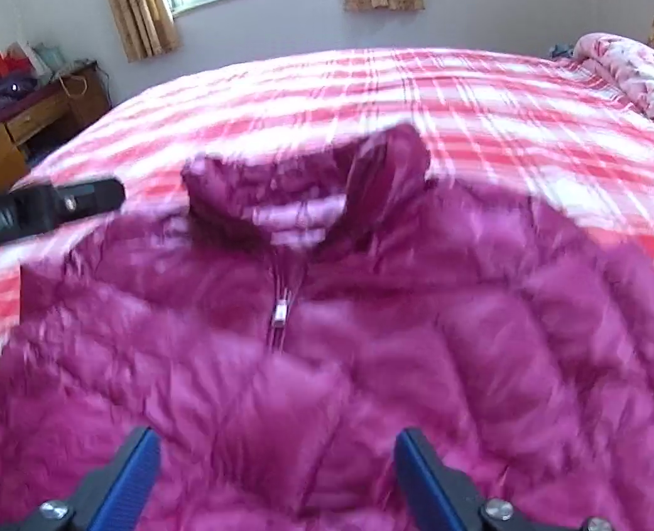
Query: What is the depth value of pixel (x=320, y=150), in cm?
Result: 33.7
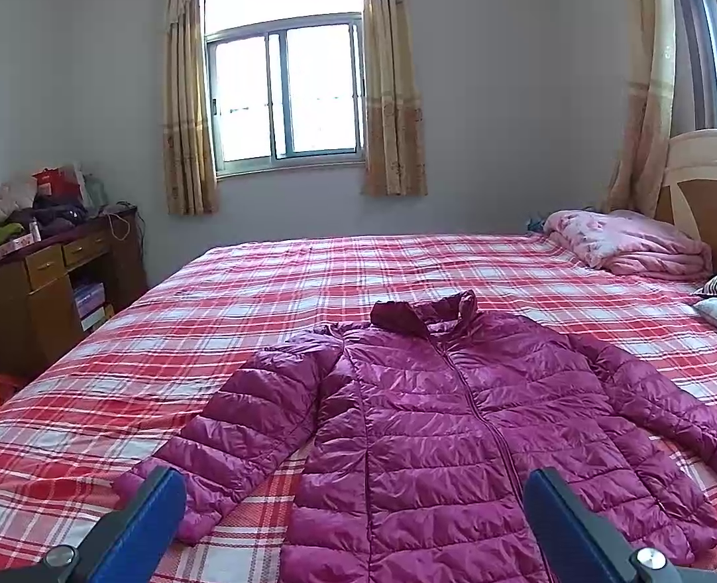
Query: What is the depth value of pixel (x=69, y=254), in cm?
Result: 175.0
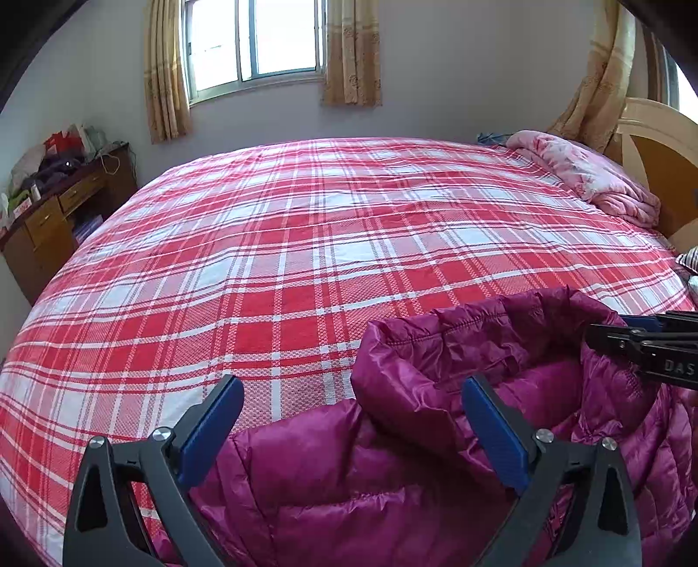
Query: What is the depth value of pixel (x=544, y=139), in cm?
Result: 62.7
